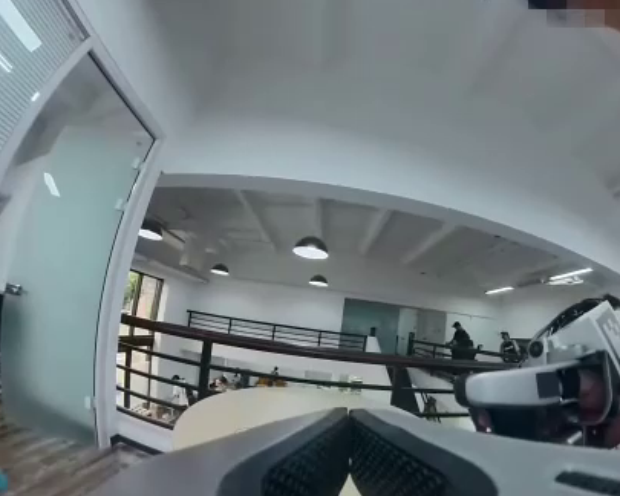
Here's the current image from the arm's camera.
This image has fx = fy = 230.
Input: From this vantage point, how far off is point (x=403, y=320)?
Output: It's about 659.8 cm away.
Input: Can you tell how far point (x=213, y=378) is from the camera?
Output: Close to 745.5 cm.
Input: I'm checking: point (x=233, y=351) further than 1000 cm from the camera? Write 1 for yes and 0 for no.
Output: 0
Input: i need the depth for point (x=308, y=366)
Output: 624.5 cm from the camera.
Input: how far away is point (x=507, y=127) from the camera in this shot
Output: Estimated at 187.8 cm.
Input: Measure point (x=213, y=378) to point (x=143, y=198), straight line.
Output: About 809.4 cm.
